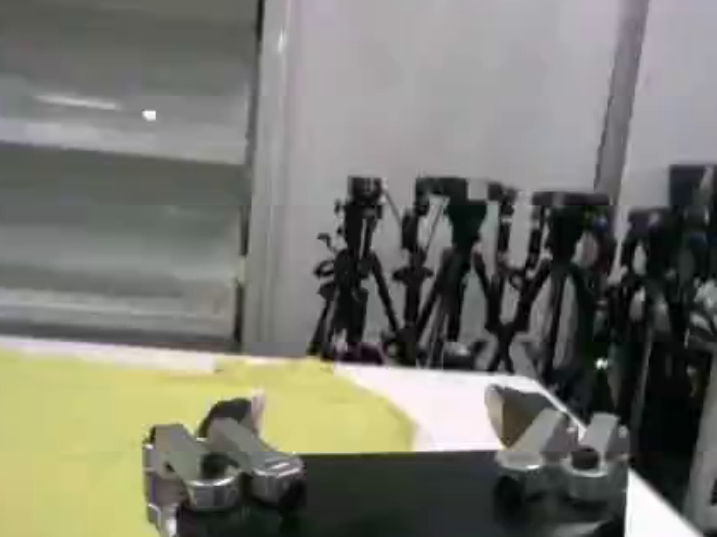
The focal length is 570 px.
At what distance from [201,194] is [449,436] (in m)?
1.15

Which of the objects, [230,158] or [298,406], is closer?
[298,406]

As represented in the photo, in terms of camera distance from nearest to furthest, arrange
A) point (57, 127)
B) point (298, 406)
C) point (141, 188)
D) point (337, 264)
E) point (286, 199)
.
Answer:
point (298, 406), point (57, 127), point (337, 264), point (141, 188), point (286, 199)

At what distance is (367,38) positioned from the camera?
1743 millimetres

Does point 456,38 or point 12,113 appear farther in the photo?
point 456,38

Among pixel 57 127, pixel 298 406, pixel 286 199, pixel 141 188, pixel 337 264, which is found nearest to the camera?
pixel 298 406

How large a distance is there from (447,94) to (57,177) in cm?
115.3

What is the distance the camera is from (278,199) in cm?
174.9

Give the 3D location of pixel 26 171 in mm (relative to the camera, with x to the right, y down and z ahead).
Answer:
(-872, -253, 1501)

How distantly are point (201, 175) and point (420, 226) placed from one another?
61.3 cm

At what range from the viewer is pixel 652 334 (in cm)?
140.1

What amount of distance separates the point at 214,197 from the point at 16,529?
124.0 cm

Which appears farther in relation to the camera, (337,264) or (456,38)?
(456,38)

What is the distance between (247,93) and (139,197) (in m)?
0.41

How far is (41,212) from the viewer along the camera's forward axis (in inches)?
59.60

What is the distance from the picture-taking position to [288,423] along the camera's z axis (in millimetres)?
597

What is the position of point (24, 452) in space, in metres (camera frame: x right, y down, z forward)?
(-0.285, 0.157, 0.481)

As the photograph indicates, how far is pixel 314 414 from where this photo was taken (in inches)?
24.26

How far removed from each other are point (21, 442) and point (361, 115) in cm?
145.0

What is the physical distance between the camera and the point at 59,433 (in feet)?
1.70

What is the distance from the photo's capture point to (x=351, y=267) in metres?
1.28

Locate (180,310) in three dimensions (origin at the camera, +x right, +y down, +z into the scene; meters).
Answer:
(-0.391, 0.093, 1.251)

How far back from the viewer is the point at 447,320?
142.2cm
